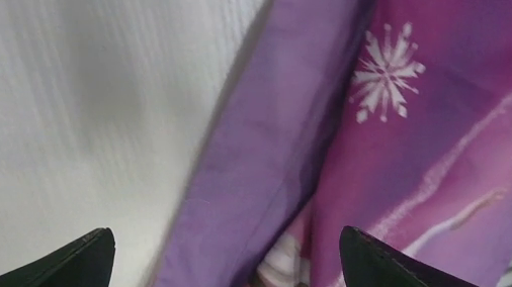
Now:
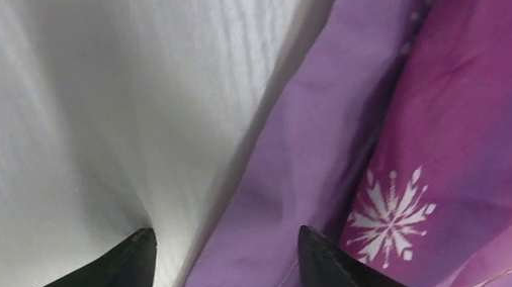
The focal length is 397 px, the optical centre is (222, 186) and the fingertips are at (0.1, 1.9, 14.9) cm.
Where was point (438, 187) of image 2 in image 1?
[426, 51]
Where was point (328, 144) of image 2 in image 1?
[333, 10]
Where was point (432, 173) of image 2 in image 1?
[420, 33]
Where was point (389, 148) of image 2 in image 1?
[383, 4]
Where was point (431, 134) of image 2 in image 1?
out of view
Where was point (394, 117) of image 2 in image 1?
out of view
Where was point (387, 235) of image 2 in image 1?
[384, 86]
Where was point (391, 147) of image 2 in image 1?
[385, 3]
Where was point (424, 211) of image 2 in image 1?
[415, 68]
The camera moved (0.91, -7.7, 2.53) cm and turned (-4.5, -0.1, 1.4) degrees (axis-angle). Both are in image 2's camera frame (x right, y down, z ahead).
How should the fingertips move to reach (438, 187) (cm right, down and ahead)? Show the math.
In image 1: (426, 51)
Lens distortion: small
Corrected for the turn = (426, 51) rotated by (4.5, 0.1, -1.4) degrees = (429, 10)
Parallax in y = 10 − 187 = -177 px
Pixels from centre = 10 − 186 = -176 px
Depth = (focal length × move down − pixels from centre × move ahead) ÷ parallax = (397 × (-7.7) − (-176) × 2.53) ÷ (-177) = (-3056.9 − (-445.28)) ÷ (-177) = -2611.62 ÷ (-177) = 14.8 cm
Right of the camera = (x − centre x) × depth ÷ focal length = (438 − 222) × 14.8 ÷ 397 = 8.1 cm
Down from the camera = (y − centre y) × depth ÷ focal length = (187 − 186) × 14.8 ÷ 397 = 0.0 cm
Offset = (right, down, depth) − fingertips = (8.1, 0.0, 14.8) − (0.1, 1.9, 14.9) = (8.0, -1.9, -0.1) cm
Between the fingers? no
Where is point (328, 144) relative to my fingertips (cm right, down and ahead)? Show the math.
In image 1: (333, 10)
Lens distortion: small
Corrected for the turn = (333, 10) rotated by (4.5, 0.1, -1.4) degrees = (333, -32)
Parallax in y = -32 − 144 = -176 px
Pixels from centre = -32 − 186 = -218 px
Depth = (focal length × move down − pixels from centre × move ahead) ÷ parallax = (397 × (-7.7) − (-218) × 2.53) ÷ (-176) = (-3056.9 − (-551.54)) ÷ (-176) = -2505.36 ÷ (-176) = 14.2 cm
Right of the camera = (x − centre x) × depth ÷ focal length = (328 − 222) × 14.2 ÷ 397 = 3.8 cm
Down from the camera = (y − centre y) × depth ÷ focal length = (144 − 186) × 14.2 ÷ 397 = -1.5 cm
Offset = (right, down, depth) − fingertips = (3.8, -1.5, 14.2) − (0.1, 1.9, 14.9) = (3.7, -3.4, -0.7) cm
Between the fingers? no
